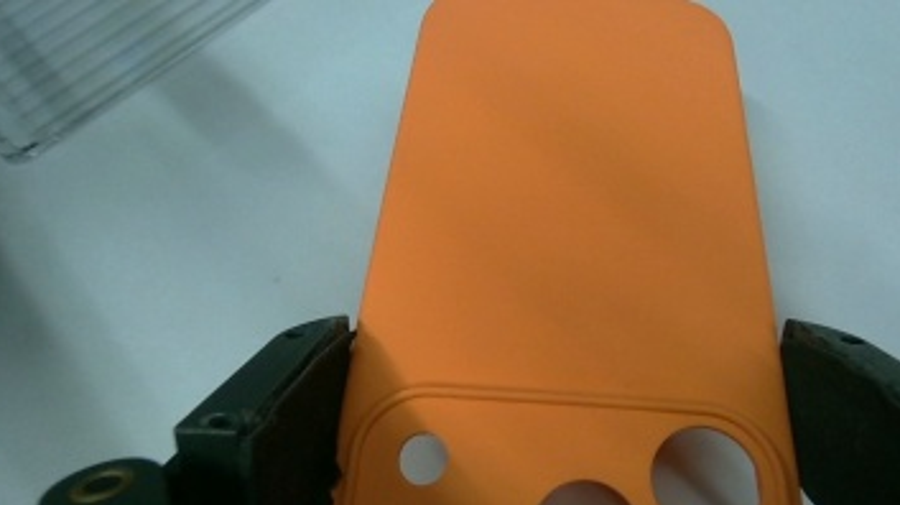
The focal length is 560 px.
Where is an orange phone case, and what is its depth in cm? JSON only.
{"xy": [564, 345], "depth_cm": 8.2}
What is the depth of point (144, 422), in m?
0.142
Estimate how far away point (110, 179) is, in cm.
17.6
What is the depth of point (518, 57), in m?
0.109
